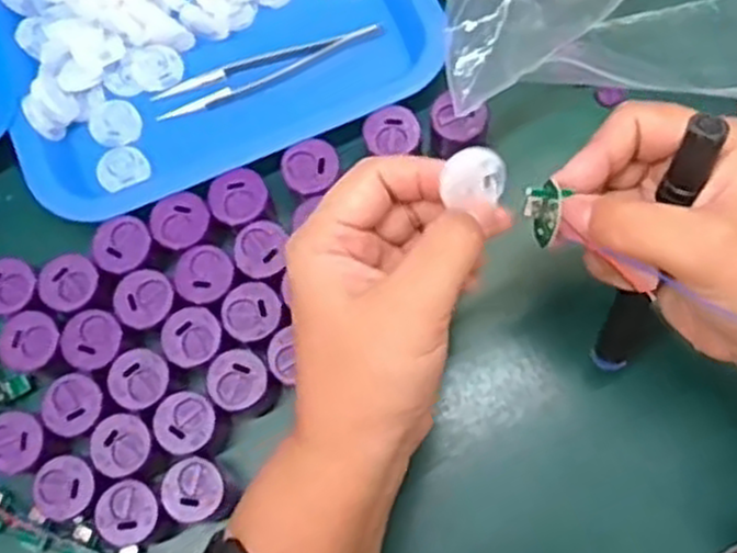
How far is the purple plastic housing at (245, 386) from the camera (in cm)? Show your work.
Opposite edges: (205, 383), (275, 383)
Physical size across the view: about 3.3 cm
Size in pixels = 275 - 205 = 70 px
Focal length: about 860 px
Depth = focal length * physical size / size in pixels = 860 * 3.3 / 70 = 40.5 cm
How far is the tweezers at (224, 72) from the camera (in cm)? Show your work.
Opposite edges: (166, 112), (374, 34)
Physical size across the view: about 11.9 cm
Size in pixels = sqrt((374 - 166)^2 + (112 - 34)^2) = 222 px
Depth = focal length * physical size / size in pixels = 860 * 11.9 / 222 = 46.1 cm
